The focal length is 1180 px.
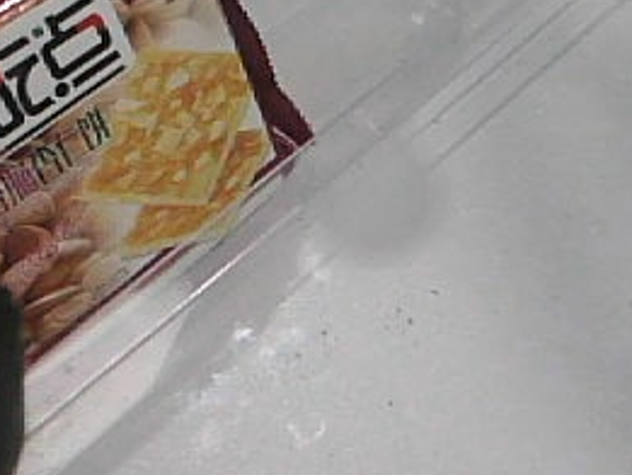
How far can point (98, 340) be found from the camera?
1.381ft

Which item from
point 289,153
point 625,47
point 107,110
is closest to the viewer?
point 107,110

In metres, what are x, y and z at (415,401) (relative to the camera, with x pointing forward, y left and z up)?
(0.403, -0.033, -0.054)

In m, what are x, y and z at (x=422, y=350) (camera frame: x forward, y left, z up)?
(0.414, -0.037, -0.038)

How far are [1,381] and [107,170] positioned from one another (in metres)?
0.28

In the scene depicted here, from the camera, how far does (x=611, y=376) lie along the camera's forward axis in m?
0.40

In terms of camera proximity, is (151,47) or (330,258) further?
(330,258)

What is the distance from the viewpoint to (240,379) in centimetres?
41.3

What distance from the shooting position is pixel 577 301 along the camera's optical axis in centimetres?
42.0

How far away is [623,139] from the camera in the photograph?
457mm

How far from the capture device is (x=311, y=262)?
43.6 cm

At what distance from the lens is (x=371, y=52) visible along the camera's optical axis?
49.2cm

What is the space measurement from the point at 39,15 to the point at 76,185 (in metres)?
0.06

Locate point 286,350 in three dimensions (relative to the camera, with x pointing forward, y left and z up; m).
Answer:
(0.418, 0.010, -0.039)

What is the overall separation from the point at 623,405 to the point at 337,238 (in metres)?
0.12

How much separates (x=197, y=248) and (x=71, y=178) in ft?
0.23

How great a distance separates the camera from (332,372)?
41.2 centimetres

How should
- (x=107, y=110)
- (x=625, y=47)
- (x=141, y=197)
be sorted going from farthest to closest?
1. (x=625, y=47)
2. (x=141, y=197)
3. (x=107, y=110)

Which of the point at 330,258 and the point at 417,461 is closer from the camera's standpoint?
the point at 417,461

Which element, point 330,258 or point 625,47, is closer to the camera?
point 330,258

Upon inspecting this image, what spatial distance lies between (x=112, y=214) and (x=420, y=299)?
0.11m

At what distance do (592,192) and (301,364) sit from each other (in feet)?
0.42

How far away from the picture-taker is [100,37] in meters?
0.36
